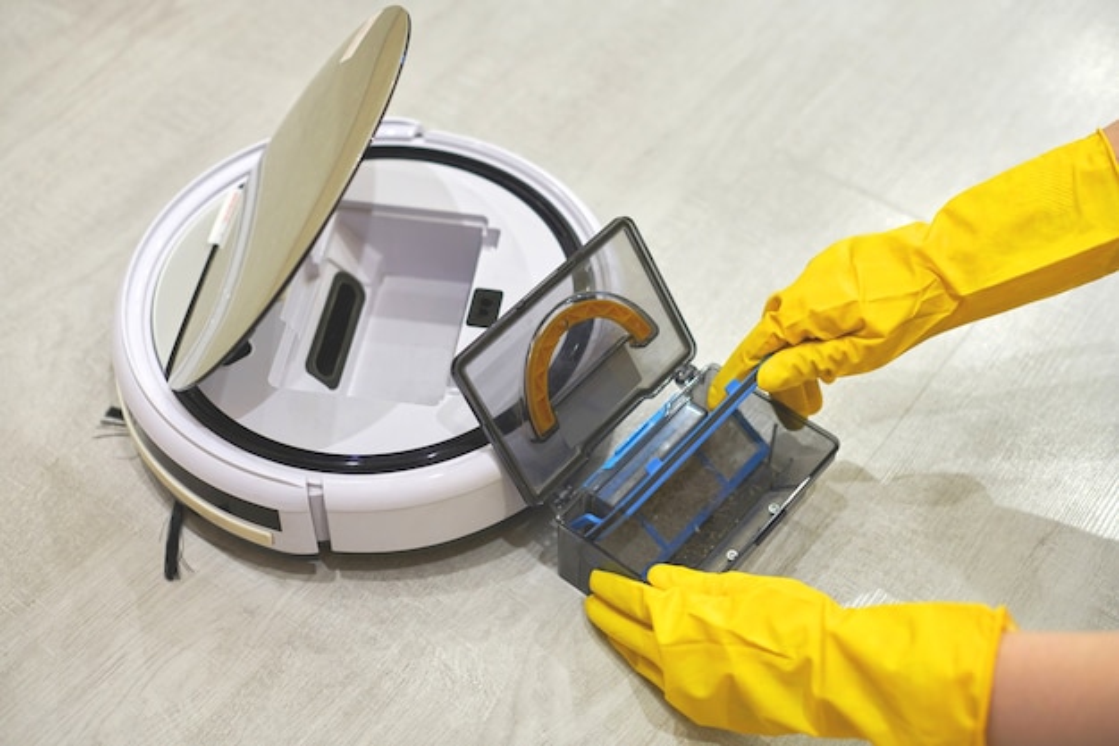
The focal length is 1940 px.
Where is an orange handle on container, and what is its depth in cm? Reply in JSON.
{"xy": [556, 333], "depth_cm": 107.6}
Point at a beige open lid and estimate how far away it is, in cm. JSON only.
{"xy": [294, 194], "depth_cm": 106.6}
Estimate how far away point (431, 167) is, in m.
1.224
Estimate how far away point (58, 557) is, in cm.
113.2
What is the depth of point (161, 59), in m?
1.414
